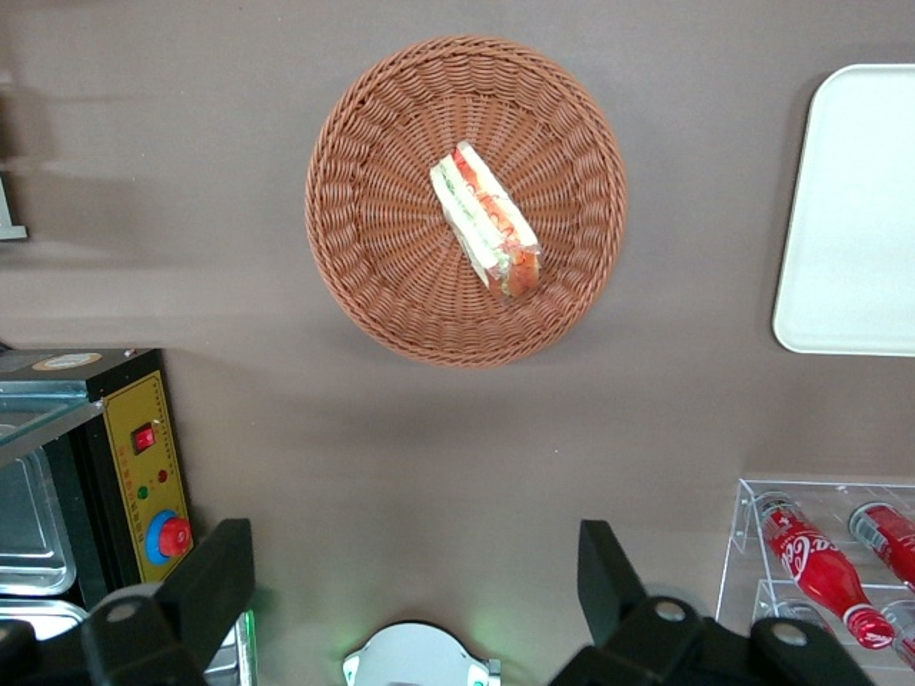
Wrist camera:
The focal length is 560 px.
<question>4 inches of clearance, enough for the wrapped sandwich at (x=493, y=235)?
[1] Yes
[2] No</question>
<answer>1</answer>
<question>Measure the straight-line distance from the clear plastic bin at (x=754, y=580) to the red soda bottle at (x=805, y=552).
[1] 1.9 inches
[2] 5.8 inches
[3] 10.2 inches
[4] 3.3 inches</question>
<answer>2</answer>
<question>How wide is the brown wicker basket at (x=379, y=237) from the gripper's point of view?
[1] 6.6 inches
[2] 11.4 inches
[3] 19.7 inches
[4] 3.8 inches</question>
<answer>2</answer>
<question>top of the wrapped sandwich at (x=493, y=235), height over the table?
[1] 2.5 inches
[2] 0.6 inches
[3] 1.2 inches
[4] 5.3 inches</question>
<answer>4</answer>
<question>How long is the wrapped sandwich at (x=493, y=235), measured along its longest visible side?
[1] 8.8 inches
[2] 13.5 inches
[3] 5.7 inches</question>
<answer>3</answer>
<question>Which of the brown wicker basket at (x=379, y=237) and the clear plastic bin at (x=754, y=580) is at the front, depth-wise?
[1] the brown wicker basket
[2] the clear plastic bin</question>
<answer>1</answer>
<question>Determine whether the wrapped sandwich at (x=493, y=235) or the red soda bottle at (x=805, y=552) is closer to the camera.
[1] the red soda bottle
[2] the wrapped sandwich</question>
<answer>2</answer>
